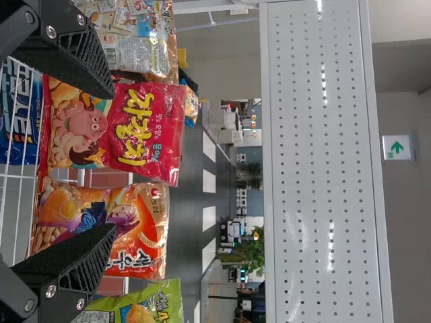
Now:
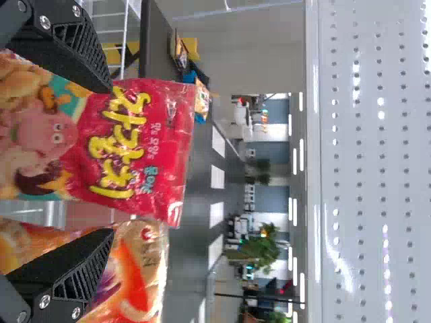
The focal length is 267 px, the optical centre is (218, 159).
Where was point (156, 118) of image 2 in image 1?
[159, 110]
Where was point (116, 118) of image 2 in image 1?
[132, 112]
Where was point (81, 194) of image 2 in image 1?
[112, 163]
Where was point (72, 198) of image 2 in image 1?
[106, 166]
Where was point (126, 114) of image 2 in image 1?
[139, 109]
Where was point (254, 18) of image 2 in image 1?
[236, 31]
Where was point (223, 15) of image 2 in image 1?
[209, 29]
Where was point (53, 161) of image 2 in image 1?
[93, 142]
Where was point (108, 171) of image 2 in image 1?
[128, 148]
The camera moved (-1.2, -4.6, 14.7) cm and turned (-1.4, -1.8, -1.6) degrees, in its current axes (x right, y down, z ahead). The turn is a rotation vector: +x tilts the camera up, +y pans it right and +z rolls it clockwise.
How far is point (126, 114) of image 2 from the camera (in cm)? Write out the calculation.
Match in image 1: (139, 109)
Lens distortion: small
Without the rotation = (139, 109) rotated by (1.4, 1.8, 1.6) degrees = (149, 101)
Parallax in x = 149 - 126 = 23 px
Pixels from centre = 149 - 218 = -69 px
Depth = (focal length * move right - pixels from centre * move ahead) / parallax = (267 * (-1.2) - (-69) * 14.7) / 23 = (-320.4 - (-1014.3)) / 23 = 693.9 / 23 = 30.2 cm
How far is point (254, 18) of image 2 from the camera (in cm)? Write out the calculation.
Match in image 1: (236, 31)
Lens distortion: small
Without the rotation = (236, 31) rotated by (1.4, 1.8, 1.6) degrees = (248, 23)
Parallax in x = 248 - 254 = -6 px, too small to triangulate
Estimated depth: about 151.3 cm
